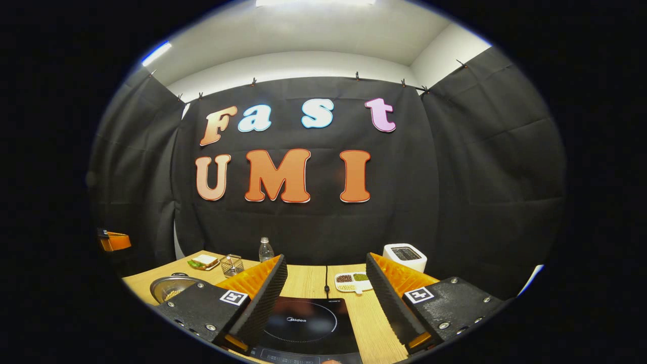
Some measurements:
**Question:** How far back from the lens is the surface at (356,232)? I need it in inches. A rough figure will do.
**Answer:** approximately 34 in

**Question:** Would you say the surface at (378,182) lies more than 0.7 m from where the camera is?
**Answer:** yep

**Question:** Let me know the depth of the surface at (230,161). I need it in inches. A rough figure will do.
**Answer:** approximately 34 in

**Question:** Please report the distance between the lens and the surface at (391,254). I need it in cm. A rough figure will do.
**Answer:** approximately 50 cm

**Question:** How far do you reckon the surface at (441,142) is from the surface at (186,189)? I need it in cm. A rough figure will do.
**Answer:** approximately 169 cm

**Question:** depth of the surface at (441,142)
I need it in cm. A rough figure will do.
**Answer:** approximately 85 cm

